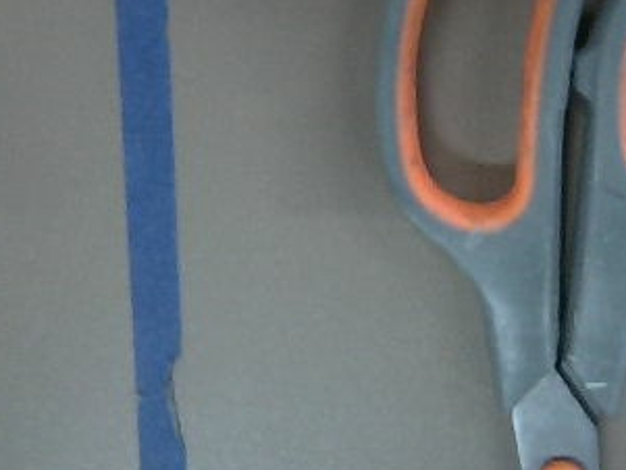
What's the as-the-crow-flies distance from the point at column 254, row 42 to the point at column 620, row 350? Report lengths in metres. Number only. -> 0.089
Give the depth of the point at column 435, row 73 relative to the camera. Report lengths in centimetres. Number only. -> 17.3
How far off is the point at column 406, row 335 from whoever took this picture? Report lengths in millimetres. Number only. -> 191
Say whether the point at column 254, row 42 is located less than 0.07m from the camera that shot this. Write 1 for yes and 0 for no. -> 0
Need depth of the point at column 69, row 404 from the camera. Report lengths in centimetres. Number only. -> 20.8
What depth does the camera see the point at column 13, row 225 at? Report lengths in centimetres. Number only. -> 19.7
